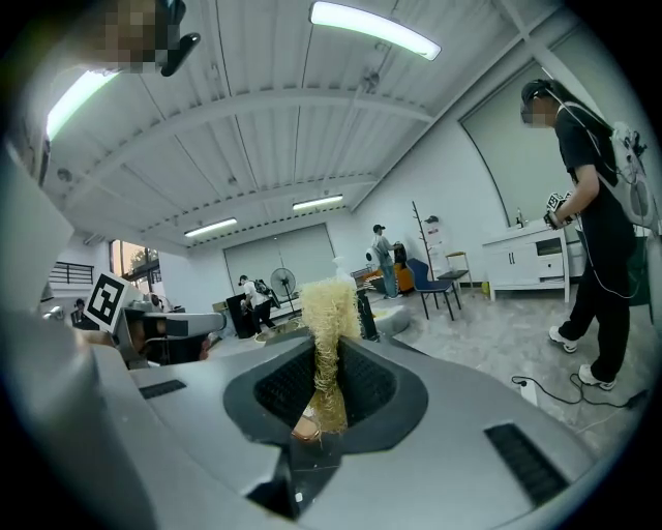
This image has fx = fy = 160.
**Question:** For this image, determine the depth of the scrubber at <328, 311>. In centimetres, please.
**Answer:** 9.9 centimetres

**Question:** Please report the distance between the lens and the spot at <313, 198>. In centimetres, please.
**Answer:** 391.1 centimetres

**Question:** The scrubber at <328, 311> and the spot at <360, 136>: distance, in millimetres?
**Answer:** 2970 millimetres

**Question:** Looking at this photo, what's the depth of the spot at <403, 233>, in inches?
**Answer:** 129.6 inches

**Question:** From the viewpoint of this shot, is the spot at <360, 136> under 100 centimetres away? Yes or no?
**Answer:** no

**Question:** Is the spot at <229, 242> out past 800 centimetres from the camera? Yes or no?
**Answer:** no

